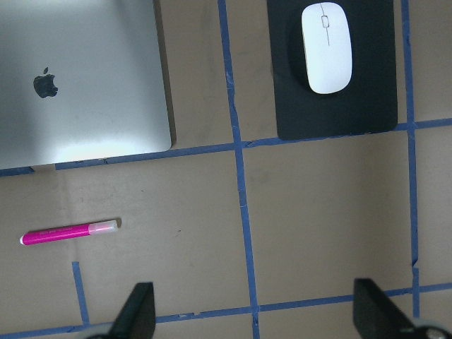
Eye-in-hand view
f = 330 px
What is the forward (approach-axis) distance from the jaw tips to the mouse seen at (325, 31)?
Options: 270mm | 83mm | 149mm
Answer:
270mm
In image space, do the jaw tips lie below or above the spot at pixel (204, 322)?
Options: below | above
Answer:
above
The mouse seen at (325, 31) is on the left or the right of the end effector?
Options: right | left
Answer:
right
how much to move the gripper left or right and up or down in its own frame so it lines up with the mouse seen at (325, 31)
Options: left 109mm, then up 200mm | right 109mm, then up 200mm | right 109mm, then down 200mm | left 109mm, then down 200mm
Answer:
right 109mm, then up 200mm
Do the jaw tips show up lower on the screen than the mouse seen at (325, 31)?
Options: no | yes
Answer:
yes
